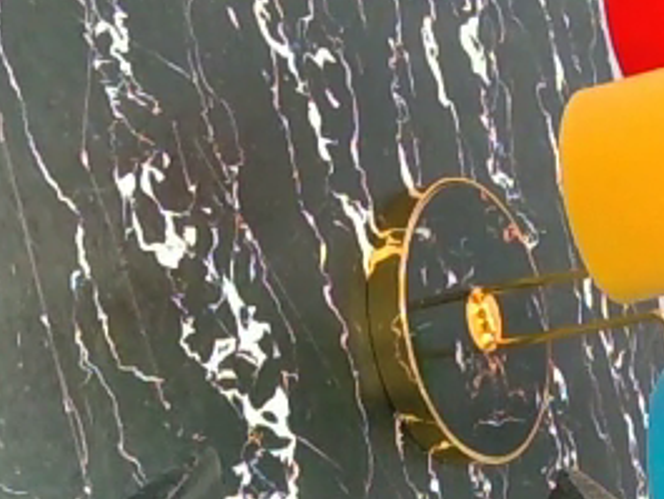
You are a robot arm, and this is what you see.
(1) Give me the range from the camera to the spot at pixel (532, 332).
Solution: 56.7 cm
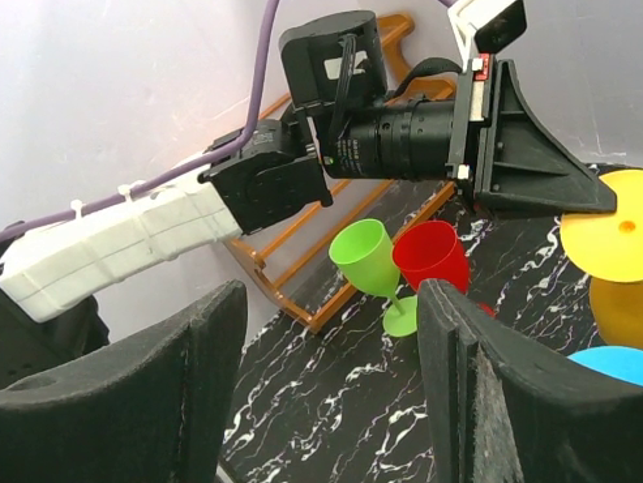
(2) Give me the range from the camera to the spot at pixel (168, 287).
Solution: 88.1 cm
